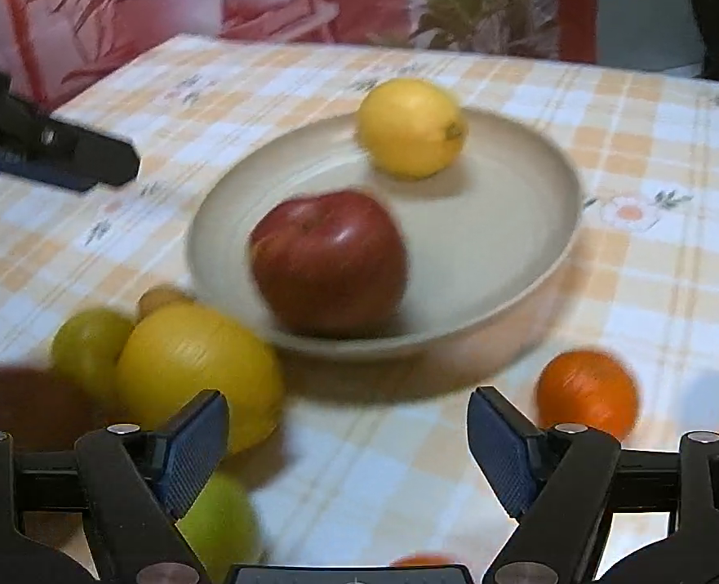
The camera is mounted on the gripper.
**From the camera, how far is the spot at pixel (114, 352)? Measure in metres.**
Around 0.229 metres.

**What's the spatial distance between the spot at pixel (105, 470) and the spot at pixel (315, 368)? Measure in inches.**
The distance is about 7.0 inches.

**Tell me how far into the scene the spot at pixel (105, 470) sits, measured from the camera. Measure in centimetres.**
Looks like 8.0 centimetres.

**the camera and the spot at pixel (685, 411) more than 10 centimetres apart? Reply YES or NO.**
YES

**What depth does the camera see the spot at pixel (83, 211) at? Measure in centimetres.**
Around 39.3 centimetres.

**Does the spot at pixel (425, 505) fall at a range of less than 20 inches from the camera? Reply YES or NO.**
YES

